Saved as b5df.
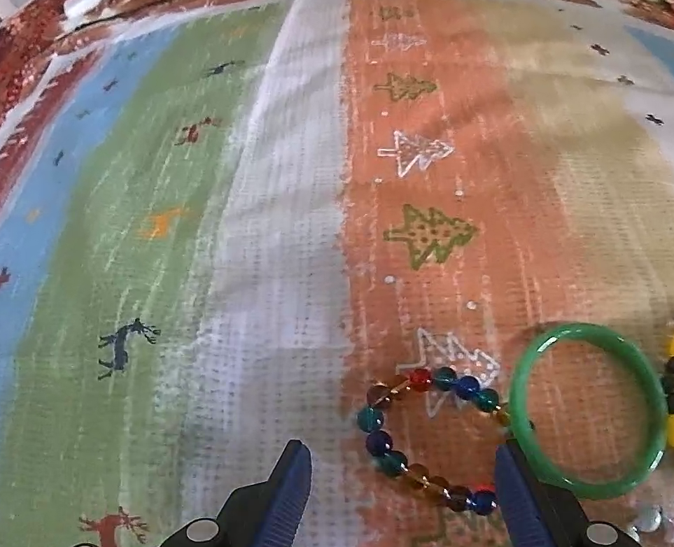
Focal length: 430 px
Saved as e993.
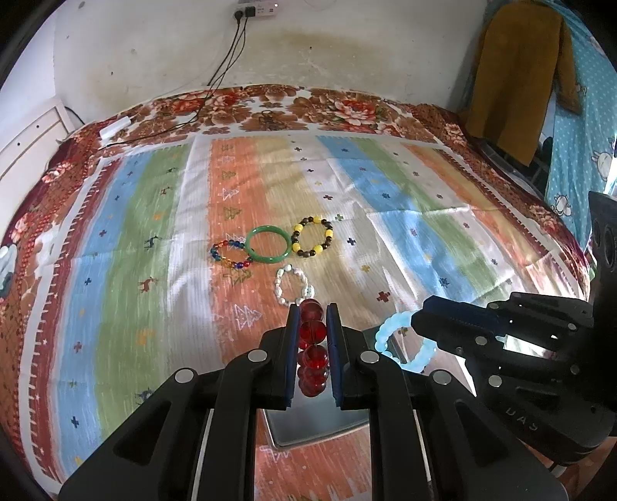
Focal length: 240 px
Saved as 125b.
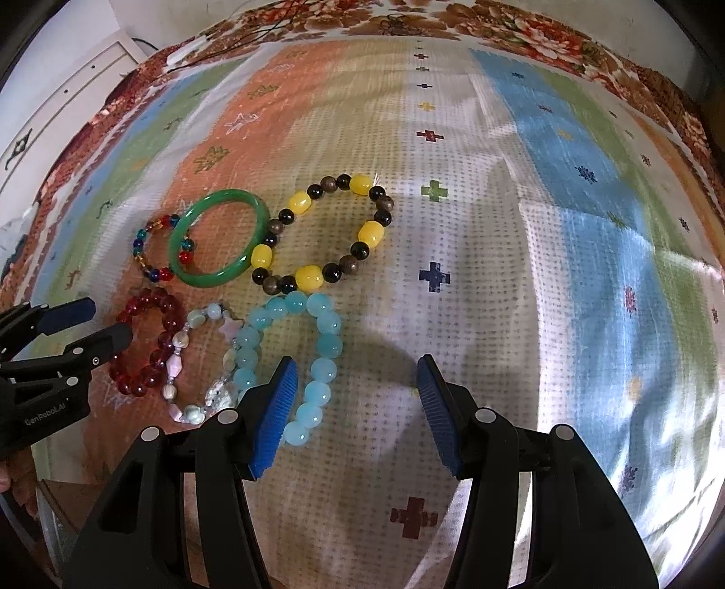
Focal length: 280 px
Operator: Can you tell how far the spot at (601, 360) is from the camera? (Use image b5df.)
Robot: 15.5 centimetres
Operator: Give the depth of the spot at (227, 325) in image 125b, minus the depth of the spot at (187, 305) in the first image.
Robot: -5.3 centimetres
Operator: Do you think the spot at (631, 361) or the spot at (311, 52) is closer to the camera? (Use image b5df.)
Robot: The spot at (631, 361)
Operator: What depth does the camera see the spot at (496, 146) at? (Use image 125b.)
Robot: 17.5 centimetres
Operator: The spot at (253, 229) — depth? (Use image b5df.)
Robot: 21.5 centimetres
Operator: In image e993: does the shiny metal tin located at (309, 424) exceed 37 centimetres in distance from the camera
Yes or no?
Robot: No
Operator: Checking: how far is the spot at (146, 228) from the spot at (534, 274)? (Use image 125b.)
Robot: 28.0 centimetres
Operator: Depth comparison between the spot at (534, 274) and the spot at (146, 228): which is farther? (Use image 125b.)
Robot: The spot at (146, 228)
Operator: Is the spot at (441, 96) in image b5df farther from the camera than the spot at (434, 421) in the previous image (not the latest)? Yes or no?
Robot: Yes
